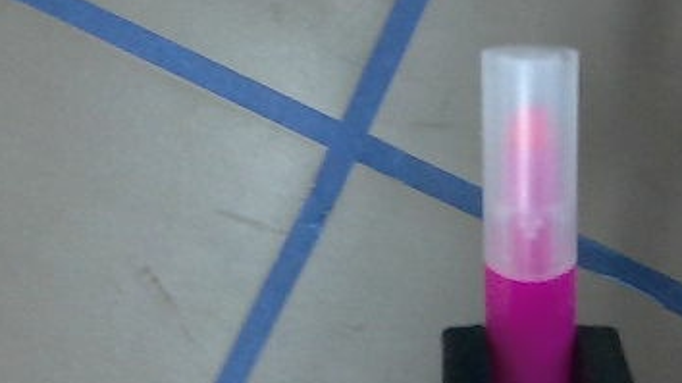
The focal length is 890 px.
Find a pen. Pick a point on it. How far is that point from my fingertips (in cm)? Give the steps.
Where the fingertips would meet: pixel (529, 381), depth ≈ 16.0 cm
Pen: pixel (528, 85), depth ≈ 14.5 cm
Ahead = object depth - fingertip depth = 14.5 - 16.0 = -1.5 cm
Right of the fingertips ≈ -0.1 cm
Down from the fingertips ≈ -5.4 cm
Total distance = √(ahead² + right² + down²) = √((-1.5)² + (-0.1)² + (-5.4)²) = 5.6 cm
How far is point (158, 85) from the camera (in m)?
0.306
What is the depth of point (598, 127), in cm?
29.5
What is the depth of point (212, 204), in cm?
30.9
